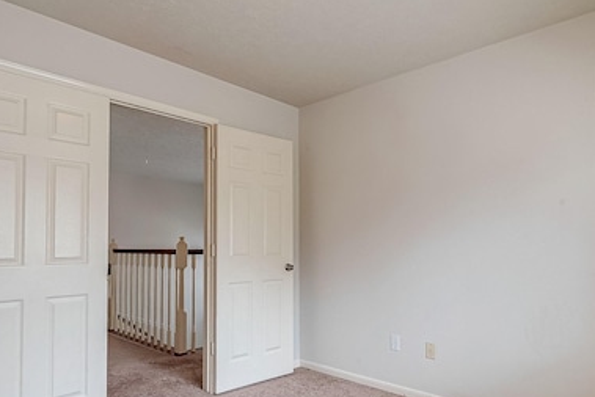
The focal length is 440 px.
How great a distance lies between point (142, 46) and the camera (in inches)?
113

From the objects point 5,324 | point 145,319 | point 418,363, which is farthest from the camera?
point 145,319

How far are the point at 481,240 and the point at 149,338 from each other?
3.69 m

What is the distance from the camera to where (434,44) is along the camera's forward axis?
2848 mm

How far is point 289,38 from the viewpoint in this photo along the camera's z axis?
2.76 metres

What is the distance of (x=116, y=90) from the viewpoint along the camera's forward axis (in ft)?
9.17

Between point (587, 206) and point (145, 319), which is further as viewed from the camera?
point (145, 319)

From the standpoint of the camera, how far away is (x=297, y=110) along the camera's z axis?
4.12m

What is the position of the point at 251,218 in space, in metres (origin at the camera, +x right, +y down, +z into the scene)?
(-0.37, 0.17, 3.53)

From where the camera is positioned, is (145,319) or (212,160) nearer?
(212,160)

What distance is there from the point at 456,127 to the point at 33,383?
118 inches

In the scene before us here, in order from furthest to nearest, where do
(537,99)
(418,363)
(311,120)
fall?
1. (311,120)
2. (418,363)
3. (537,99)

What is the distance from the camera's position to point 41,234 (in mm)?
2402

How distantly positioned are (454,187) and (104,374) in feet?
8.34

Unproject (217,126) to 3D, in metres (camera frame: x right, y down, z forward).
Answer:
(-0.62, -0.55, 3.36)

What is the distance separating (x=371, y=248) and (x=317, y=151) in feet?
3.39

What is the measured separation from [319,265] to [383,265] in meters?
0.68

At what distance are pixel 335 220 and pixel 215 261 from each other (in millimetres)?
1090

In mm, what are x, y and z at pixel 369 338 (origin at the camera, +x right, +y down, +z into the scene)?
(568, 1104, 3454)

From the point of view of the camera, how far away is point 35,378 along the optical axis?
92.3 inches

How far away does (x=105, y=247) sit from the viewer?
2.68m

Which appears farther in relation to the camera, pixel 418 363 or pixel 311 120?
pixel 311 120

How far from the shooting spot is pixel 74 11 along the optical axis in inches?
96.1
